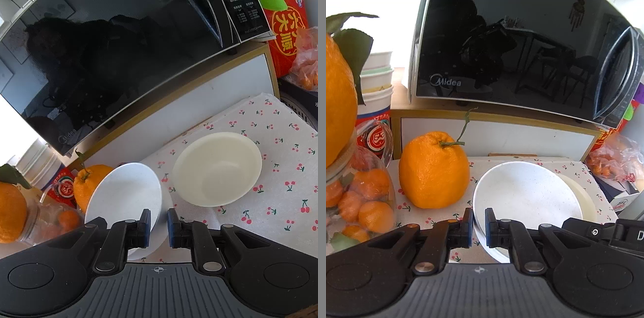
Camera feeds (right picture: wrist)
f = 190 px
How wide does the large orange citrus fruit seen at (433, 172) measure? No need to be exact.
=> About 9cm
